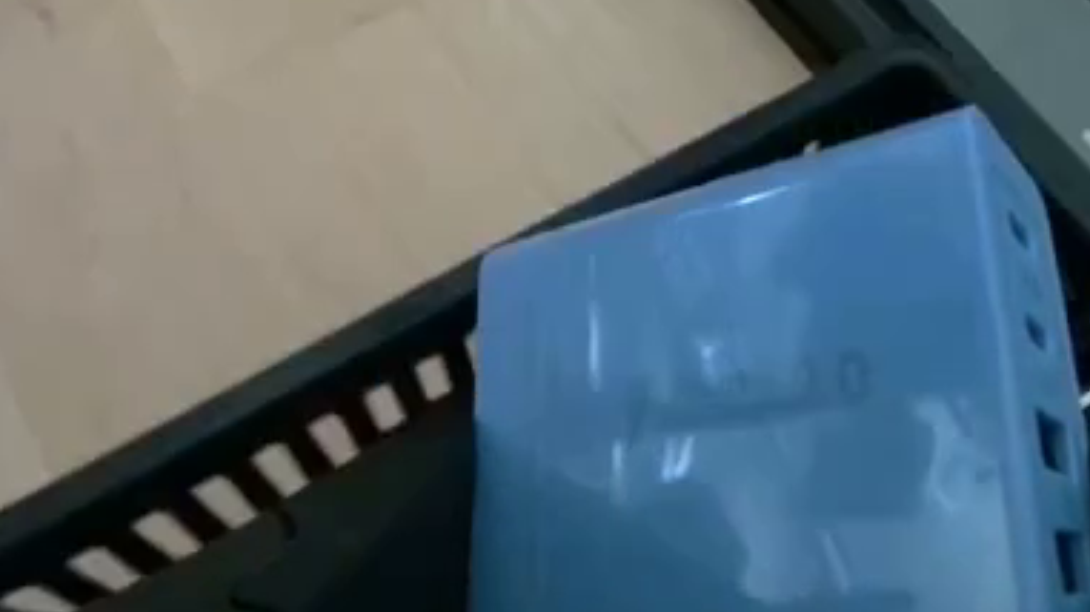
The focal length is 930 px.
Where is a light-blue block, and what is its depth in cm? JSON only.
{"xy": [785, 499], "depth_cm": 7.8}
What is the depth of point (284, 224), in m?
0.166
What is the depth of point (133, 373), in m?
0.151
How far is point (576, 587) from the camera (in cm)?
8.4
